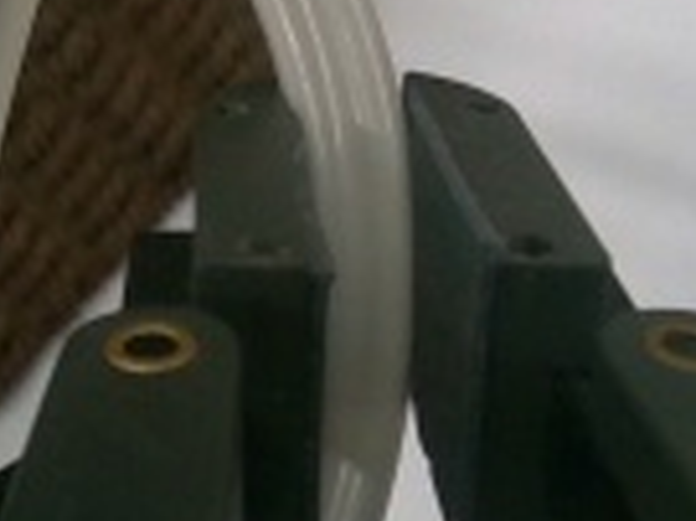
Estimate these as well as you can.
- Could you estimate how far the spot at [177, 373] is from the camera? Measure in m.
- 0.070 m
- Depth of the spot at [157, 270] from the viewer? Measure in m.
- 0.093 m
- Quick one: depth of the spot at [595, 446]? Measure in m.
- 0.076 m
